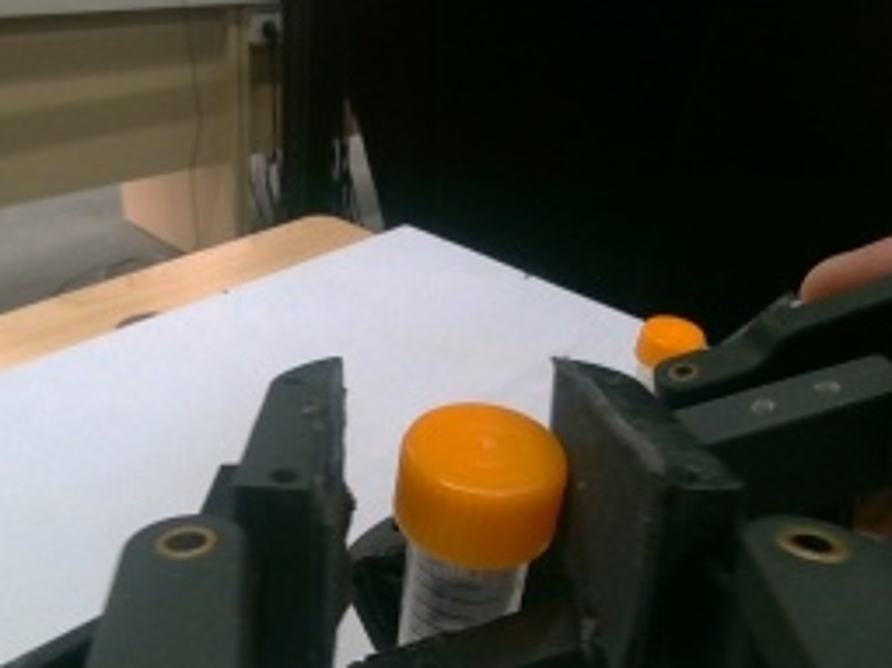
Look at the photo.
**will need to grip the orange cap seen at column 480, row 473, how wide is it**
A gripper closing on the orange cap seen at column 480, row 473 needs an opening of about 20 millimetres.

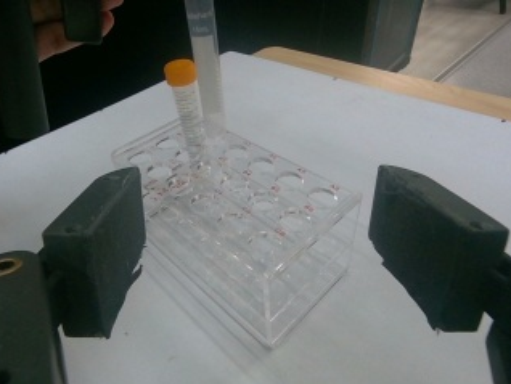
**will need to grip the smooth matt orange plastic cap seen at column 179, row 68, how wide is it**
A gripper closing on the smooth matt orange plastic cap seen at column 179, row 68 needs an opening of about 21 millimetres.

